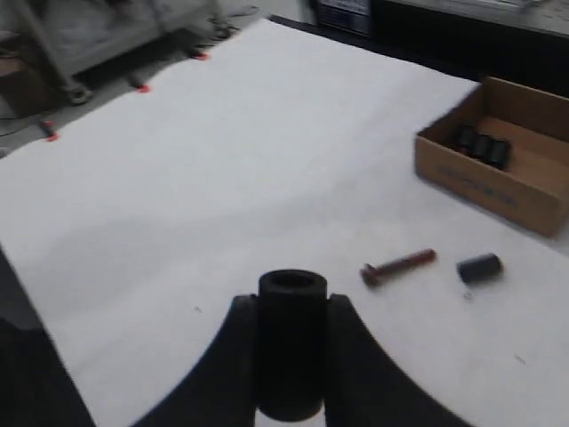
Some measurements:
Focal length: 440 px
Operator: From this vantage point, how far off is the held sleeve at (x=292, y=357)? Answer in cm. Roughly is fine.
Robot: 10
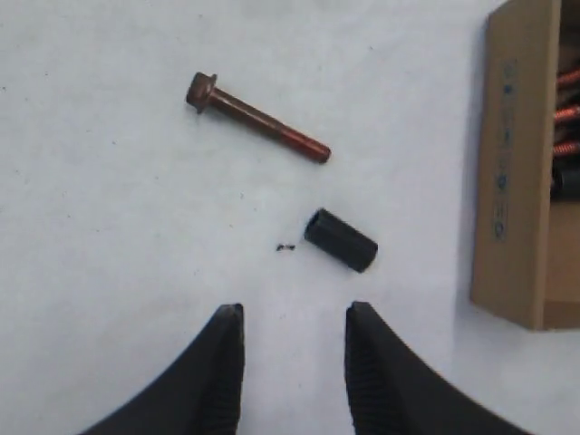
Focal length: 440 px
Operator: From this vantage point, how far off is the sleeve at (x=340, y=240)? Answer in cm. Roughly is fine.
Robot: 22
